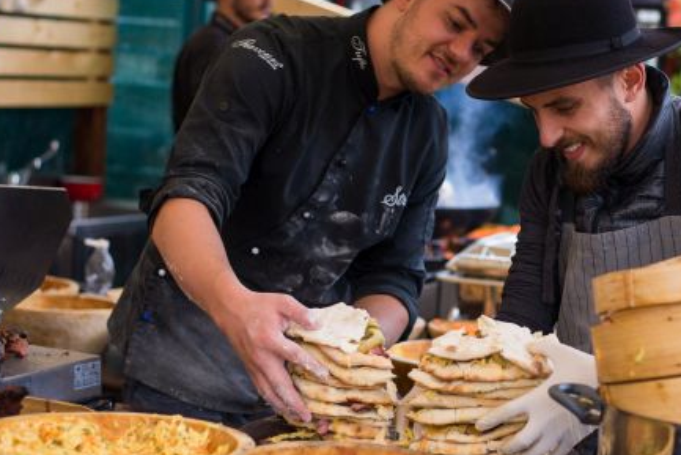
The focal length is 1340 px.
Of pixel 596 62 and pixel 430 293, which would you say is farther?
pixel 430 293

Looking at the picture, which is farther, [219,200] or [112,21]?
[112,21]

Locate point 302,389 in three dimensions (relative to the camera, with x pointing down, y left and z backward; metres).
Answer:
(0.31, 0.07, -2.57)

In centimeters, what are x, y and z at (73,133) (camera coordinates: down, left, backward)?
(-63, 177, -888)

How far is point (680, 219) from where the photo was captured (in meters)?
2.91

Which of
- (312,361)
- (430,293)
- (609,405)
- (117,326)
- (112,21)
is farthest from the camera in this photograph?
(112,21)

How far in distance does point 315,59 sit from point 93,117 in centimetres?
575

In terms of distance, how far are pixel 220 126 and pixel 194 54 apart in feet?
9.41

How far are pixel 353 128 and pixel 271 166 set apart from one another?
24 centimetres

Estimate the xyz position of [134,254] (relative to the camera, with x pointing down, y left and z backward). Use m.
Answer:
(0.15, 1.13, -7.38)

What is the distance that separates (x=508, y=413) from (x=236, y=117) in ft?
3.45

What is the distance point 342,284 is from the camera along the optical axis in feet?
11.8

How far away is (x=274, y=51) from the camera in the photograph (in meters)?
3.28

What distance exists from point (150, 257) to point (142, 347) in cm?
23

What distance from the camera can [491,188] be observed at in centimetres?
700

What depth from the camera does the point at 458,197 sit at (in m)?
6.68

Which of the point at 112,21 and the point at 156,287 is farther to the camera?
the point at 112,21

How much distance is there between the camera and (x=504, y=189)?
279 inches

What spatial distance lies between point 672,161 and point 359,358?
89 cm

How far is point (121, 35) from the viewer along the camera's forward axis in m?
8.83

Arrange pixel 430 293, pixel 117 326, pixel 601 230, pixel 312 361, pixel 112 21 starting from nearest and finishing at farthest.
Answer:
pixel 312 361, pixel 601 230, pixel 117 326, pixel 430 293, pixel 112 21

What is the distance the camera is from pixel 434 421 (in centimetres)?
250

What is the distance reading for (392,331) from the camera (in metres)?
3.46
